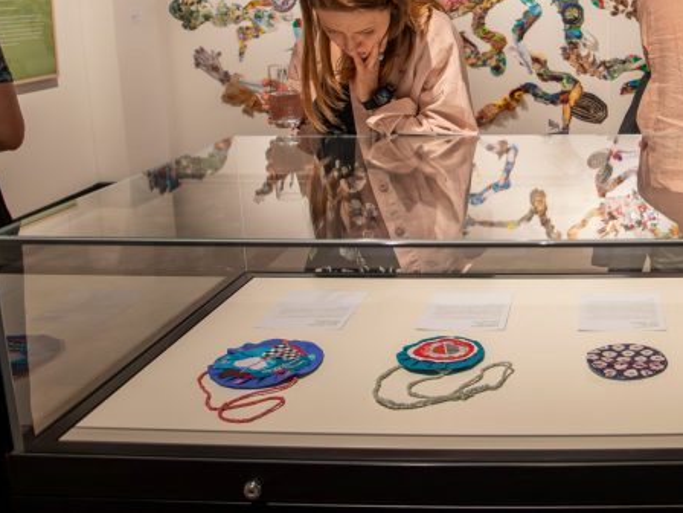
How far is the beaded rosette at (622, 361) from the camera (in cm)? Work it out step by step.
Endpoints: (585, 361), (668, 361)
True size ≈ 14.3 cm
Apparent size = 668 - 585 = 83 px
Focal length ≈ 910 px
Depth = focal length × true size / apparent size = 910 × 14.3 / 83 = 156.8 cm
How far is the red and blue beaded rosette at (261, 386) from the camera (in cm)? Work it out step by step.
Endpoints: (204, 405), (320, 346)
True size ≈ 22.6 cm
Apparent size = √((320 - 204)² + (405 - 346)²) = 130 px
Depth = focal length × true size / apparent size = 910 × 22.6 / 130 = 158.2 cm
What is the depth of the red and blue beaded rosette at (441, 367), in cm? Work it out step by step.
Endpoints: (371, 392), (514, 367)
True size ≈ 24.9 cm
Apparent size = √((514 - 371)² + (392 - 367)²) = 145 px
Depth = focal length × true size / apparent size = 910 × 24.9 / 145 = 156.3 cm
